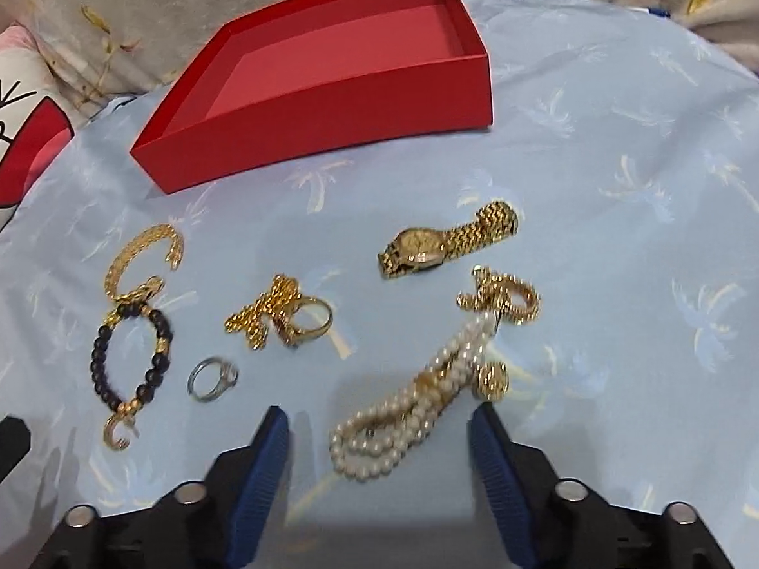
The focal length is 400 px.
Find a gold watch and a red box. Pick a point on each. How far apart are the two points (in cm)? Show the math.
Gold watch: at (416, 250), depth: about 16.6 cm
Red box: at (377, 58), depth: about 28.4 cm
Gap across the image: about 18.9 cm
Depth gap = 28.4 - 16.6 = 11.8 cm
Total distance = sqrt(gap across the image^2 + depth gap^2) = sqrt(18.9^2 + 11.8^2) = 22.3 cm
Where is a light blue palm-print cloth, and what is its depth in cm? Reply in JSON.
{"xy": [706, 352], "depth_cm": 11.8}
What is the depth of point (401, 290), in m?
0.16
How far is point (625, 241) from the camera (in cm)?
15.4
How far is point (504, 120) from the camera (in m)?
0.22
